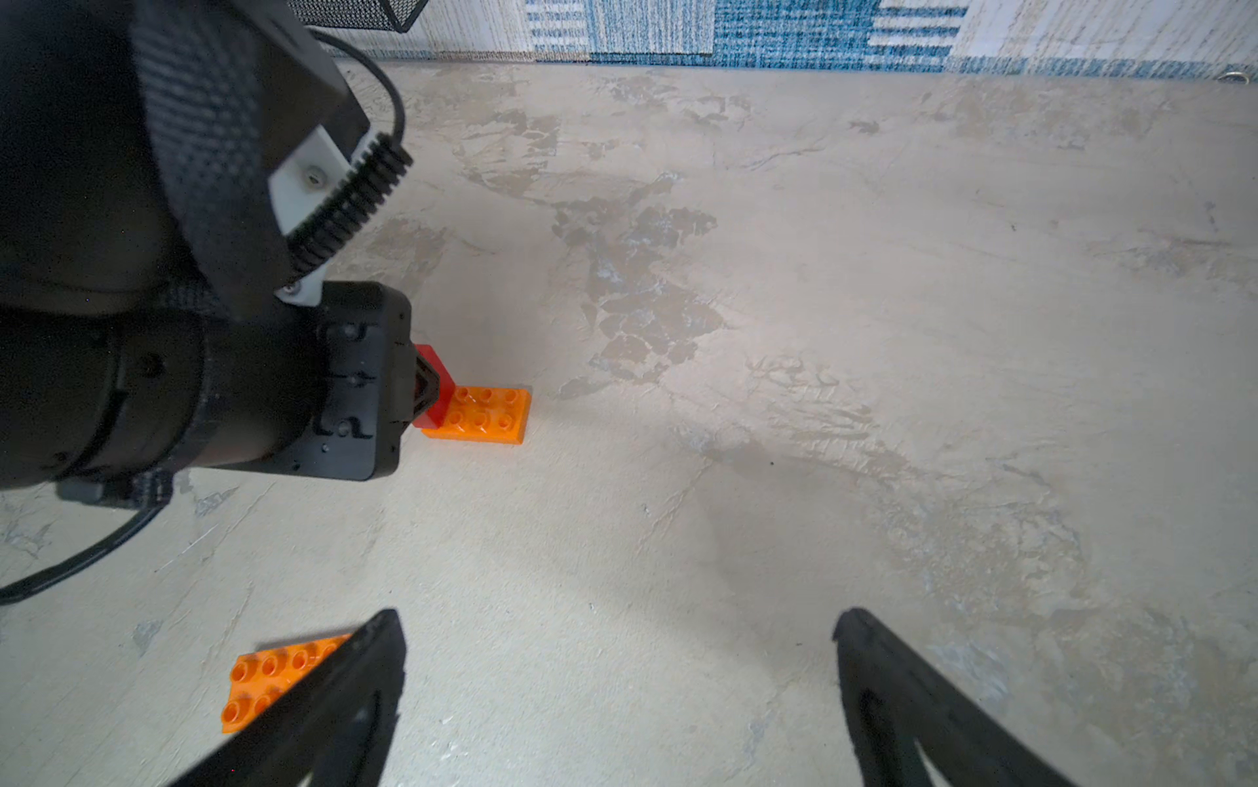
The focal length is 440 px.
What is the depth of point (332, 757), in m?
0.08
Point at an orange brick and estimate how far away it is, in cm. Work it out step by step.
Location: (487, 416)
Edge pixels: (474, 440), (478, 387)
Span in pixels = √((478 − 474)² + (440 − 387)²) = 53 px
Physical span ≈ 3.2 cm
Depth = focal length × physical span / span in pixels = 440 × 3.2 / 53 = 26.6 cm
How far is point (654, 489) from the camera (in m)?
0.25
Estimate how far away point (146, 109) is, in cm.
7.0
